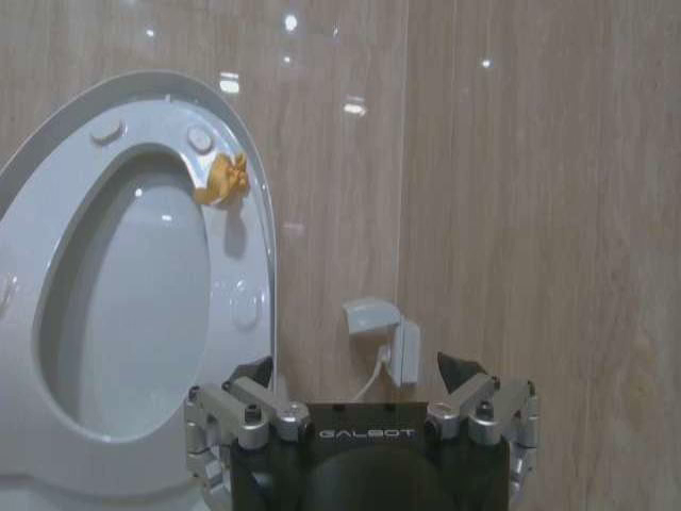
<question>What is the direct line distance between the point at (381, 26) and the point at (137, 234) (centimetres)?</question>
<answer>68.2</answer>
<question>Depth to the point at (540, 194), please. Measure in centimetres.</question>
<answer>43.6</answer>
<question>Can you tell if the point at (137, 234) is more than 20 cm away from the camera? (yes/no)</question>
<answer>yes</answer>
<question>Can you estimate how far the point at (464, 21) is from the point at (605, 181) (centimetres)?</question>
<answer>44.5</answer>
